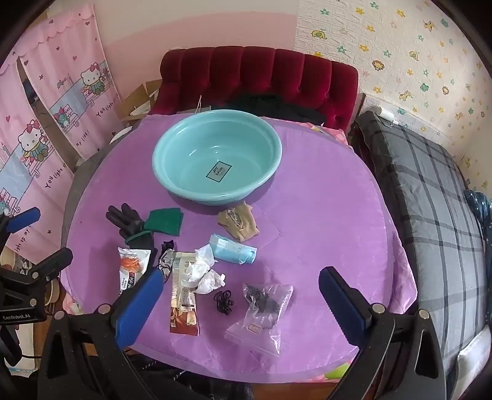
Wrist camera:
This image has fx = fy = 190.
Question: If this photo were placed immediately to the right of another photo, would the black glove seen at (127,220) be closer to the join than to this photo's outer edge?
Answer: Yes.

Question: Turned upside down by a half turn, would the image show the green cloth seen at (164,220) in its left half?
Answer: No.

Question: Between the black glove and the tan sock seen at (238,220), which has the larger pixel column number, counting from the image's left edge: the tan sock seen at (238,220) or the black glove?
Answer: The tan sock.

Question: For a grab at the centre of this view, which way would the grab be too far relative to the green cloth seen at (164,220), right or left?
Answer: Right.

